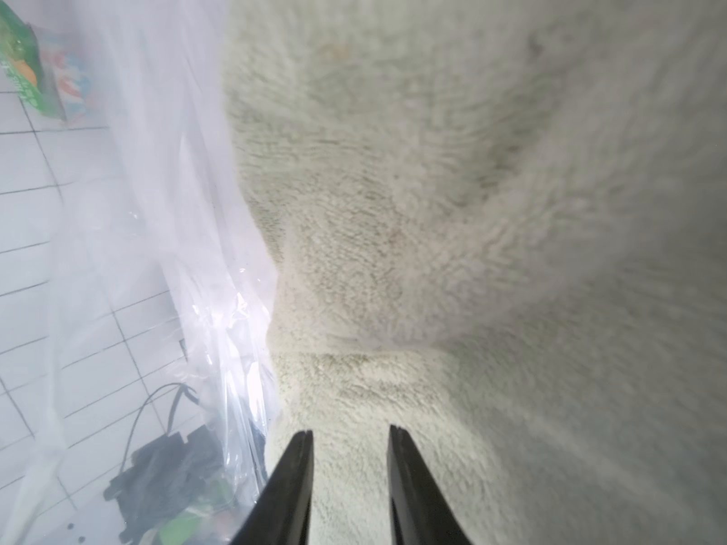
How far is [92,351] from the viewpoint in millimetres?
568

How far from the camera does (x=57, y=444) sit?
54.5 centimetres

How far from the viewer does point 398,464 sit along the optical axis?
7.8cm

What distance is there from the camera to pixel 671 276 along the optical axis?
5.8cm

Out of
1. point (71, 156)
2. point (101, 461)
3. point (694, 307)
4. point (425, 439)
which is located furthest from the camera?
point (101, 461)

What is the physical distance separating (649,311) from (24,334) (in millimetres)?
782

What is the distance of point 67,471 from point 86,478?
0.124 feet

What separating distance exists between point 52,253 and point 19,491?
398mm

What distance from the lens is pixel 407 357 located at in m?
0.106

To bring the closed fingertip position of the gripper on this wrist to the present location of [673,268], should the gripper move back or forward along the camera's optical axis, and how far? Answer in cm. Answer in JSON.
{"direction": "back", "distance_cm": 3.8}

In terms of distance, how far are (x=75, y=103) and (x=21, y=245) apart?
0.816 feet

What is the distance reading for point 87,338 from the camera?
1.839 ft

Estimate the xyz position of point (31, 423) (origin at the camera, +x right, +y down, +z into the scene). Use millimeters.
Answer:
(-591, 252, 520)

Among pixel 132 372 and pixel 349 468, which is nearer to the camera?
pixel 349 468

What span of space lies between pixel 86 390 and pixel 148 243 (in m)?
0.287

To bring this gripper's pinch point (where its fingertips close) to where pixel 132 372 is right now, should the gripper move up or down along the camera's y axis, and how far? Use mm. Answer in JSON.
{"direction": "down", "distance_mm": 143}

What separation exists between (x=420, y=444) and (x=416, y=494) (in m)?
0.041

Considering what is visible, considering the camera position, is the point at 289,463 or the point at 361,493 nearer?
the point at 289,463

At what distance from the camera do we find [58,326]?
1.740 feet

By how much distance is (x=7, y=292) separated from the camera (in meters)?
0.483

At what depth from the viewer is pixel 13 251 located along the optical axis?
0.483 metres

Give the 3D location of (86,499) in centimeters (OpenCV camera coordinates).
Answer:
(-54.8, 41.9, 58.1)

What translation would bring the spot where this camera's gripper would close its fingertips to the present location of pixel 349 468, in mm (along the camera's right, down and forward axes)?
(-3, 23, 27)

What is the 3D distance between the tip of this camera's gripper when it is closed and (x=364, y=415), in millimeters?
22

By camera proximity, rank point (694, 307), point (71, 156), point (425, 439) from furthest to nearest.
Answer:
point (71, 156) > point (425, 439) > point (694, 307)

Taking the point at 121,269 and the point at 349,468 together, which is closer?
the point at 349,468

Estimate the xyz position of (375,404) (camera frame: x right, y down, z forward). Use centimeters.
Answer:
(0.4, 4.6, 11.4)
